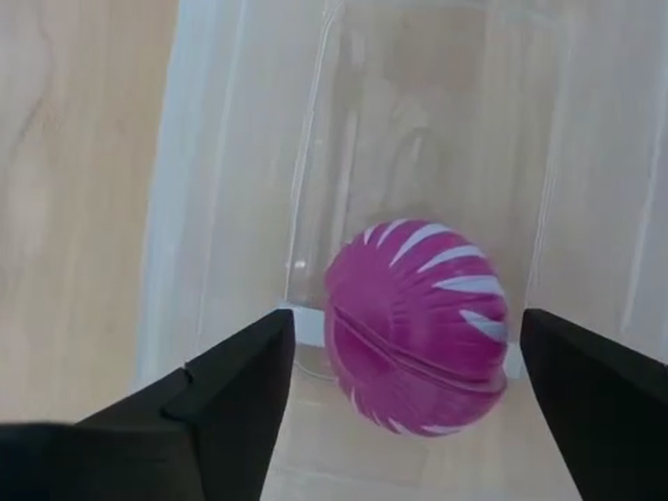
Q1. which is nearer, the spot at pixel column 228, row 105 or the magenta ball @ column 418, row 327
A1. magenta ball @ column 418, row 327

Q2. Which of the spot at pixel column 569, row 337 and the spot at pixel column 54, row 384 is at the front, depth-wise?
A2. spot at pixel column 569, row 337

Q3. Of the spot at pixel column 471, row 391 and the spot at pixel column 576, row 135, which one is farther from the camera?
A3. spot at pixel column 576, row 135

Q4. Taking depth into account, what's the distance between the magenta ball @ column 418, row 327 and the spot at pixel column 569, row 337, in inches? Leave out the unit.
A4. 1.3

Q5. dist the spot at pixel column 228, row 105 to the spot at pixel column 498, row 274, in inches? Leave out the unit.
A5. 4.3

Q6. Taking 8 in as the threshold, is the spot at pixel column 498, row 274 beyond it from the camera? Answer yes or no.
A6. no

